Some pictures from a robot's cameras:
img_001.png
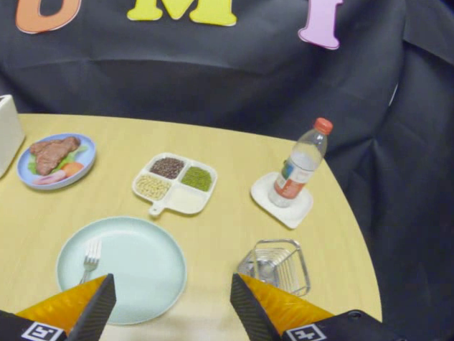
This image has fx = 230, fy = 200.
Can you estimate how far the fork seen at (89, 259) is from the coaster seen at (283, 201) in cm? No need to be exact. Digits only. 40
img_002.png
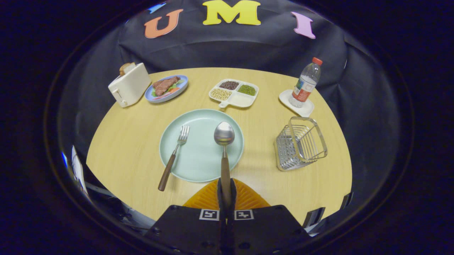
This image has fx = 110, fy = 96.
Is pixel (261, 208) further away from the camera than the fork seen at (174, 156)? No
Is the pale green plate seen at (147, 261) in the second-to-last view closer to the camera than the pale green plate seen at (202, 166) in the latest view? No
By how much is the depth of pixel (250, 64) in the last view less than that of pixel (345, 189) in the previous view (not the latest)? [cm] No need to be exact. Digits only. 41
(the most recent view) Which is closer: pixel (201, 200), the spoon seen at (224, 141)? pixel (201, 200)
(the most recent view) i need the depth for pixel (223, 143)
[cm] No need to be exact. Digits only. 21
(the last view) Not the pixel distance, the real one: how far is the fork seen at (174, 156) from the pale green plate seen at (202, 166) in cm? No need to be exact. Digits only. 7
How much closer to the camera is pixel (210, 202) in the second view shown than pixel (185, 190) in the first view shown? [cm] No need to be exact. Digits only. 39
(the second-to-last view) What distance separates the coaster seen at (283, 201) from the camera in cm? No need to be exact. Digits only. 48
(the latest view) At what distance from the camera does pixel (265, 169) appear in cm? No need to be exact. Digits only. 24
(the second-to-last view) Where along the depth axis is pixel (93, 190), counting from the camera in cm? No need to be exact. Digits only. 42
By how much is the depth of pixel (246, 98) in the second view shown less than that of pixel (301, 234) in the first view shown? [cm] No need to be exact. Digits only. 7
